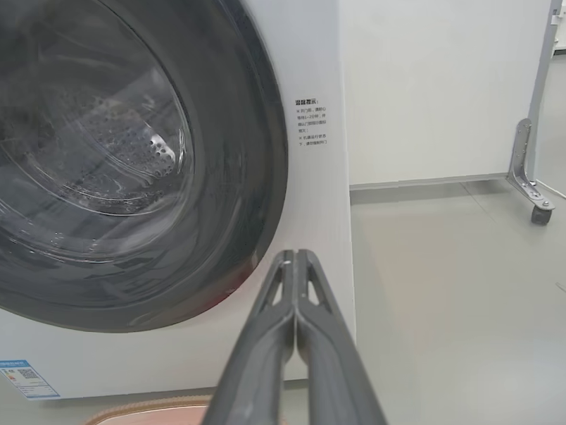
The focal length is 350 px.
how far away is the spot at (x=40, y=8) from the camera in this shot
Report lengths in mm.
350
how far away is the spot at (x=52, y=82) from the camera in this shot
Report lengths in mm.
404
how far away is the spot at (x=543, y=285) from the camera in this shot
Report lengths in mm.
695
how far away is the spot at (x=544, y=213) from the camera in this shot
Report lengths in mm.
884
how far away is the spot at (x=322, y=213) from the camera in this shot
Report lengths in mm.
425
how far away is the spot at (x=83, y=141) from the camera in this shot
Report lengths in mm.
436
